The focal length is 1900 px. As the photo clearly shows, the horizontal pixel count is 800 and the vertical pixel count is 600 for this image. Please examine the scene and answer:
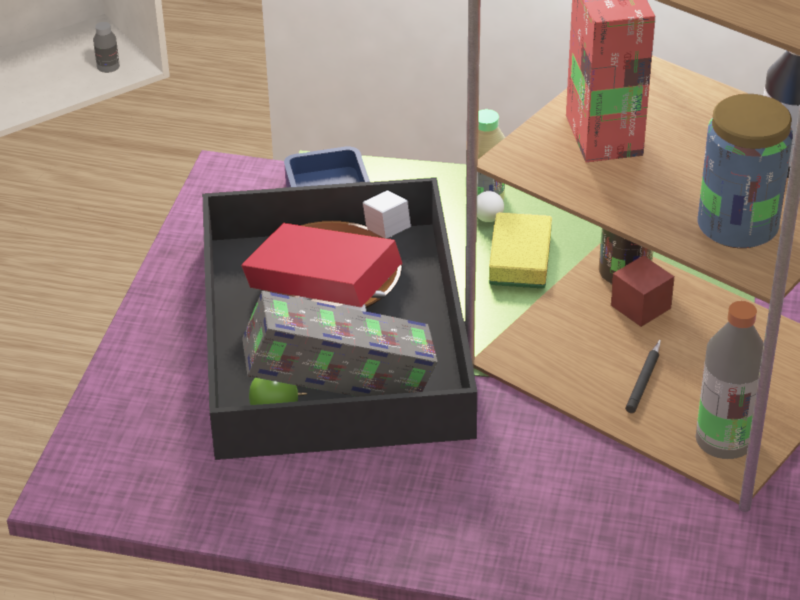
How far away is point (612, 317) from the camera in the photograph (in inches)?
91.39

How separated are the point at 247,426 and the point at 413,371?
0.648 feet

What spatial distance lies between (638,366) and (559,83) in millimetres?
682

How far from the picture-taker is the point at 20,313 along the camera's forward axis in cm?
331.7

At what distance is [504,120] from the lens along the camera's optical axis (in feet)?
9.422

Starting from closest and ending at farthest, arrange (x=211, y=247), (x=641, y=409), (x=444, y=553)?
(x=444, y=553), (x=641, y=409), (x=211, y=247)

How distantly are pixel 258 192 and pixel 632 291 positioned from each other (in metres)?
0.492

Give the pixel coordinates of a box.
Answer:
(609, 76)

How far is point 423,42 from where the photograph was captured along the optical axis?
9.233 ft

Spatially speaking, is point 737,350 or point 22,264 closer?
point 737,350

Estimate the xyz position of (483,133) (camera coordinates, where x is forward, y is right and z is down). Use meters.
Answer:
(2.435, 0.107, -0.214)

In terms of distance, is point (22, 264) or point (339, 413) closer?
point (339, 413)

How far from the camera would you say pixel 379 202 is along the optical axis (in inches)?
93.59

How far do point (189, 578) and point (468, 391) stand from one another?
2.906 feet

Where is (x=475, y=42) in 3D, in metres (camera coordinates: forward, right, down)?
(1.961, 0.078, -0.266)

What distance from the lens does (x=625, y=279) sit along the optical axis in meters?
2.294

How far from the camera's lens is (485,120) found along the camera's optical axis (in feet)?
7.966

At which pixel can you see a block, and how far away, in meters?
(642, 291), 2.277 meters

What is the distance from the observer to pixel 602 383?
223.3 cm
